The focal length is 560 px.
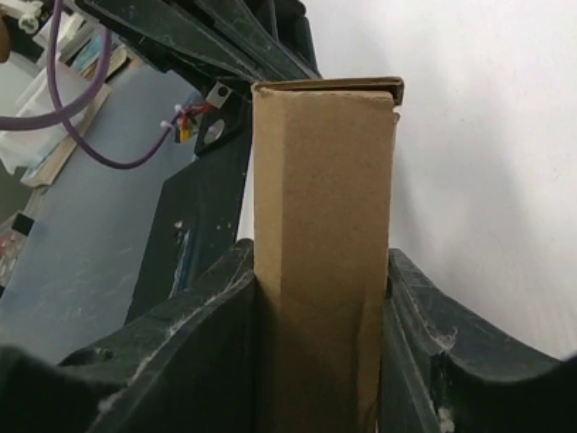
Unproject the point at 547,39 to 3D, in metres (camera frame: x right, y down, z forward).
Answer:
(0.159, -0.109, 0.324)

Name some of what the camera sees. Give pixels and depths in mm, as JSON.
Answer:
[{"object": "paper box", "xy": [322, 188], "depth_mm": 111}]

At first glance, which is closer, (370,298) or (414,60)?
(370,298)

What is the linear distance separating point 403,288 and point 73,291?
60.4 cm

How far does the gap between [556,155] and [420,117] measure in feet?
0.367

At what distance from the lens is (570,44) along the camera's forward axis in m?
0.309

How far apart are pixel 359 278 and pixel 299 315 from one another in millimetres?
14

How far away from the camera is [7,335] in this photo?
2.362ft

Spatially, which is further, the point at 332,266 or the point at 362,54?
the point at 362,54

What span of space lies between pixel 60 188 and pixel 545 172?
80.2cm

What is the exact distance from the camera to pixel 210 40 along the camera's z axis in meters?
0.255

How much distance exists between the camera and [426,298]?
99 mm

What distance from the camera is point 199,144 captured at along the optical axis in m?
0.590

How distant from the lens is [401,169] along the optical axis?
35.9 centimetres

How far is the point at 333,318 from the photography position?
11.3 centimetres

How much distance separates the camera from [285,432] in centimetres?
11.7

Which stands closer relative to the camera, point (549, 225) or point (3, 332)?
point (549, 225)

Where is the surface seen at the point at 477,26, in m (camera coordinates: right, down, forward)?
(0.134, -0.135, 0.378)
